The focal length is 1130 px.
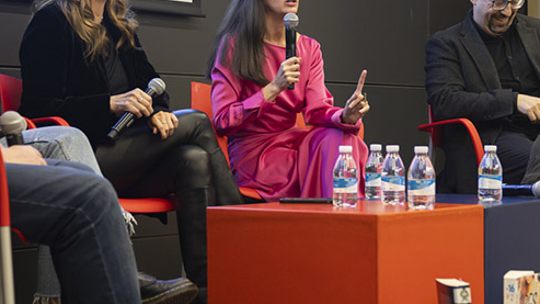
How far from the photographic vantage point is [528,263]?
10.7 feet

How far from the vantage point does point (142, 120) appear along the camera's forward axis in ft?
11.0

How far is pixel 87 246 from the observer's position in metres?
2.21

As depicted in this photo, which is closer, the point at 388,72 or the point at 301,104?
the point at 301,104

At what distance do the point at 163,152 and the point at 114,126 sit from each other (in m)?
0.17

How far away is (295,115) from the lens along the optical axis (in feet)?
13.0

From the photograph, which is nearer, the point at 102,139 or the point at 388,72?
the point at 102,139

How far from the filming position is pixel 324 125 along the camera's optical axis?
12.9 ft

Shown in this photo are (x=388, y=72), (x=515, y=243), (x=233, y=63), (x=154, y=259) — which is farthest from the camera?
(x=388, y=72)

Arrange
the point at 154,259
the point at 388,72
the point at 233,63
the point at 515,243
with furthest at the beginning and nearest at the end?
1. the point at 388,72
2. the point at 154,259
3. the point at 233,63
4. the point at 515,243

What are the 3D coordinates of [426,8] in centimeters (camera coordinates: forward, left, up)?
(593, -83, 76)

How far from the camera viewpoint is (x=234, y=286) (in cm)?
293

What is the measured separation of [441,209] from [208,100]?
1378mm

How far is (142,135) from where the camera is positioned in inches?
131

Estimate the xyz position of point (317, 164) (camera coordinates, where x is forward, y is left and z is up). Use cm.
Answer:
(375, -16, -4)

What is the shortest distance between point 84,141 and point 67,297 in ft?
2.56

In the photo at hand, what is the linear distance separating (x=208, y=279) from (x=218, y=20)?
2018 millimetres

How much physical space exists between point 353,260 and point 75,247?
2.45 ft

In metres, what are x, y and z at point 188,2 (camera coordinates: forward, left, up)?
(4.62, 0.33, 0.61)

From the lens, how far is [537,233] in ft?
10.8

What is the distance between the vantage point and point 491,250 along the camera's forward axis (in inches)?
121

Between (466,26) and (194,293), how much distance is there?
2183mm

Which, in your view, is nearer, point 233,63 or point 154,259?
point 233,63
